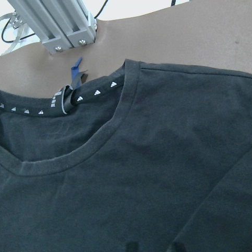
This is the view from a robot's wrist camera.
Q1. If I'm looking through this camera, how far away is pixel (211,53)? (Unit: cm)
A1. It's 25.5 centimeters away.

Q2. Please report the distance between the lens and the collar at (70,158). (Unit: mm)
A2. Depth: 243 millimeters.

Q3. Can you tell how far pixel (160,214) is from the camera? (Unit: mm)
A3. About 202 millimeters.

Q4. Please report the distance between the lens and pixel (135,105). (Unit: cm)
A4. Its depth is about 25.0 centimeters.

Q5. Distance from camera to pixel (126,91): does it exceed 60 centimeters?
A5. No

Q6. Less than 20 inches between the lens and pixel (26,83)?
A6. Yes

